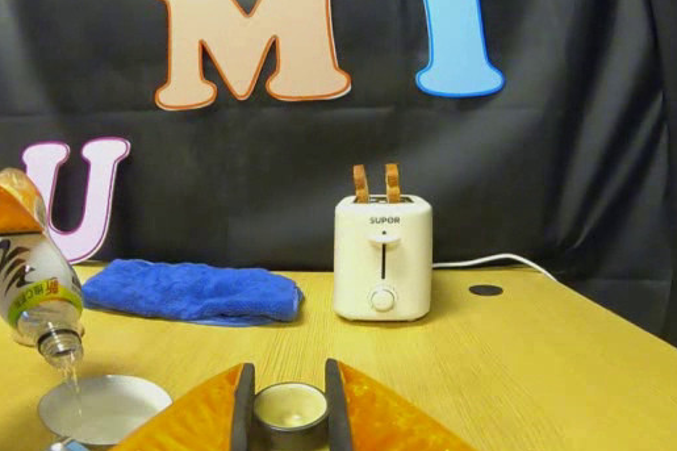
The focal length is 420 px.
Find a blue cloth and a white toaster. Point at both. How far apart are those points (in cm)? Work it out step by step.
Blue cloth: at (191, 288), depth ≈ 60.1 cm
White toaster: at (383, 261), depth ≈ 50.5 cm
Difference in the image plane ≈ 27.5 cm
Depth difference = 60.1 - 50.5 = 9.6 cm
Distance = √(difference in the image plane² + depth difference²) = √(27.5² + 9.6²) = 29.1 cm
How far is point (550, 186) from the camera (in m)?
0.677
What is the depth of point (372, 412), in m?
0.104
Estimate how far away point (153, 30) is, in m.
0.838
